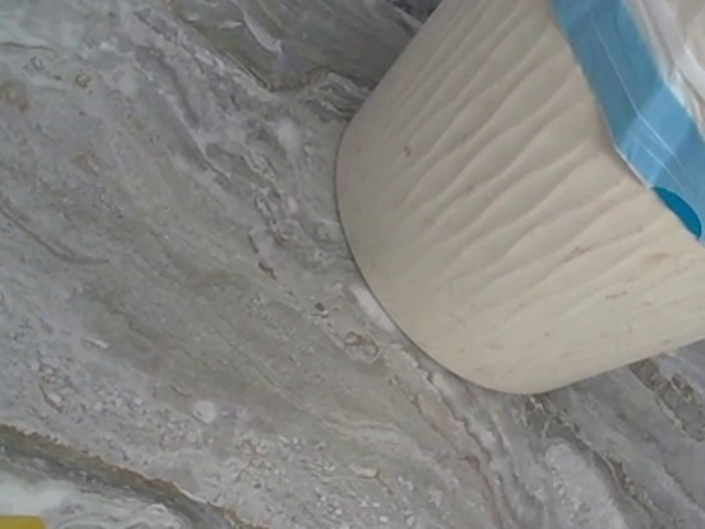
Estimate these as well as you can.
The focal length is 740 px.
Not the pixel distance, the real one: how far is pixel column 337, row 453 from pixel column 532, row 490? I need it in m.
about 0.13 m
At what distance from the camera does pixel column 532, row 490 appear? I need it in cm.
about 40 cm
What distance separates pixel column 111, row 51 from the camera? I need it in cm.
about 38 cm
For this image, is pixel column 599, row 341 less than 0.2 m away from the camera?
no
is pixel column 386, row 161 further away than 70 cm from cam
no
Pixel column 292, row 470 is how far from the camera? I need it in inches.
about 13 in
